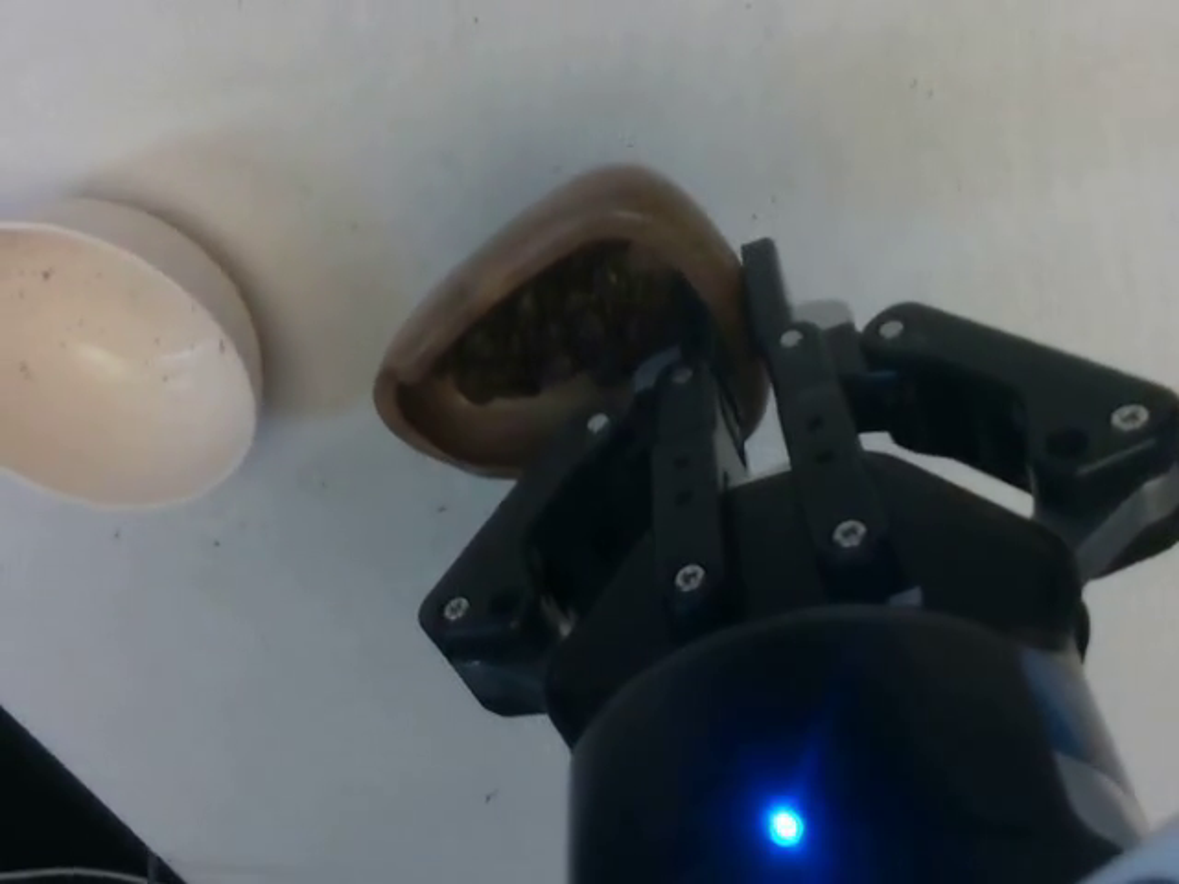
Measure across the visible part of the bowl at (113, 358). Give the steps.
Actual size ≈ 11.0 cm
Edge pixels: (131, 207), (131, 507)
Size in pixels = 507 - 207 = 300 px
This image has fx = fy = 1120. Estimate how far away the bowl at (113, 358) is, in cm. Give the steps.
Depth = focal length × actual size / size in pixels = 1120 × 11.0 / 300 = 41.1 cm
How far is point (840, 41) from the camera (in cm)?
34.2
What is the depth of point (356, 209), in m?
0.39
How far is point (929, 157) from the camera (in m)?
0.36
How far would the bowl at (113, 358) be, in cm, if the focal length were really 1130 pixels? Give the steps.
Depth = focal length × actual size / size in pixels = 1130 × 11.0 / 300 = 41.4 cm
